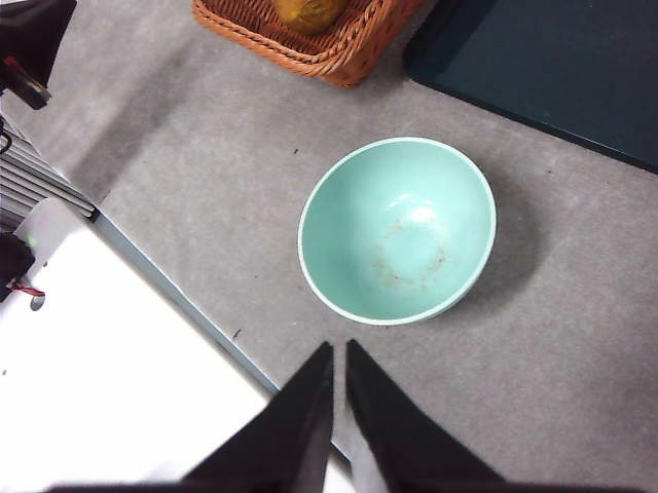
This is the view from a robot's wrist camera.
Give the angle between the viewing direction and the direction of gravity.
about 31°
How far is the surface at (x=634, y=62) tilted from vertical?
about 90°
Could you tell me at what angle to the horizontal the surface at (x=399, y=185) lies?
about 66°
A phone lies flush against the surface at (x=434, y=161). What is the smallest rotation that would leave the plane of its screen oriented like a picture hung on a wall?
about 15°
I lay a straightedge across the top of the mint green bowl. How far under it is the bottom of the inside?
about 6 cm
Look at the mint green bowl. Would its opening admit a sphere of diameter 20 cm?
no
